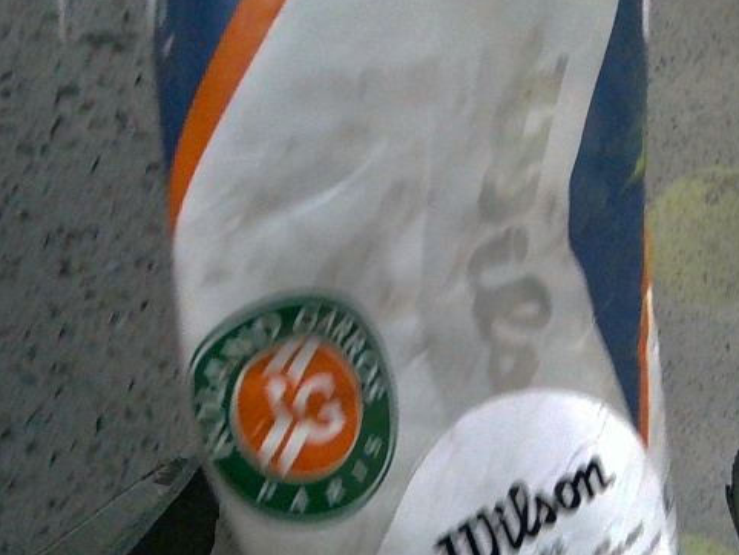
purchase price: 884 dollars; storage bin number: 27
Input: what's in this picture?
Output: it's a blurry close-up of a white, blue and orange wilson package with a roland garros paris logo, in front of a speckled grey surface.
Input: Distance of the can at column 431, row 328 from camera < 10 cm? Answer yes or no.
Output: Yes.
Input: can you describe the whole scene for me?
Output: a shiny, wrinkled white package with blue and orange edging fills the middle of the view, with a round green and orange logo and a white circle that says wilson. behind it is a speckled grey surface with a faint yellowish-green patch on the right. dark shapes that look like parts of the gripper poke in near the bottom corners.
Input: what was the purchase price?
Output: the purchase price was 884 dollars.
